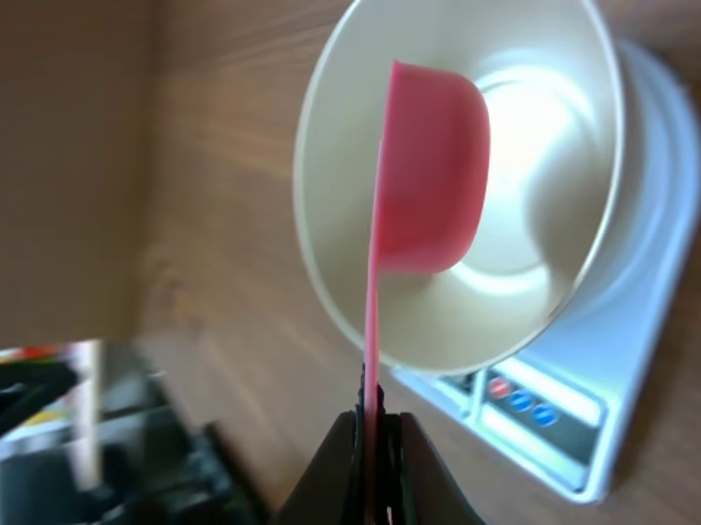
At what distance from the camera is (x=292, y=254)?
1.522ft

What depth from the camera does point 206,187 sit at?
63.9 cm

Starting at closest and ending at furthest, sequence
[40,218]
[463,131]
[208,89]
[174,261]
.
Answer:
[463,131], [208,89], [174,261], [40,218]

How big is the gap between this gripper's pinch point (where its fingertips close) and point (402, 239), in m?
0.063

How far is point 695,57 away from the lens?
19.0 centimetres

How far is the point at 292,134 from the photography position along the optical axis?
456 millimetres

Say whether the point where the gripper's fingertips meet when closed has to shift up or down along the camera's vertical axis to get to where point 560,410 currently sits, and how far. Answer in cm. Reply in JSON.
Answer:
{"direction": "down", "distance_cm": 3.8}

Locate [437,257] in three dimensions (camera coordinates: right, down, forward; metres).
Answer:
(0.028, -0.002, 0.150)

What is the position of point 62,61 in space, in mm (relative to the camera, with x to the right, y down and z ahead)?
(-453, -316, 767)

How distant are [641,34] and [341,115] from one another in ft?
0.480

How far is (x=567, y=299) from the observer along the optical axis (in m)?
0.137

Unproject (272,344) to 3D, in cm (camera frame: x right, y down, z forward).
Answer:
(-8.1, 8.7, 50.5)

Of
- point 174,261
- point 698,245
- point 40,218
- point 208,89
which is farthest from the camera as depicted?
point 40,218

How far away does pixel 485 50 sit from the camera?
212mm

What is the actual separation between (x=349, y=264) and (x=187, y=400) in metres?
0.587

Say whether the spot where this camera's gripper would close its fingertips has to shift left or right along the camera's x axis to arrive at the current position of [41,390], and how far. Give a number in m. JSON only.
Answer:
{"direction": "left", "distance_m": 0.166}

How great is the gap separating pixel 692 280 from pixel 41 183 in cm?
90.9

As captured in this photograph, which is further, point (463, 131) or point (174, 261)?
point (174, 261)

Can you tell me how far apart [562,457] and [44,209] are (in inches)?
34.61

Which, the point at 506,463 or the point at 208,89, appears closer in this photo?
the point at 506,463

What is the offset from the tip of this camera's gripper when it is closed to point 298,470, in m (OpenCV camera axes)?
(-0.056, 0.172, 0.378)

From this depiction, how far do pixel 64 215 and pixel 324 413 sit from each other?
66.3 cm

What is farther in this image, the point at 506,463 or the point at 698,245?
the point at 506,463

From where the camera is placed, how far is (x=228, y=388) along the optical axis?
1.986 ft

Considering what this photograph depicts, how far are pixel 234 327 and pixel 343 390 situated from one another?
228 mm

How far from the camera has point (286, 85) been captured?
0.463 m

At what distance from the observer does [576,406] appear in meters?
0.218
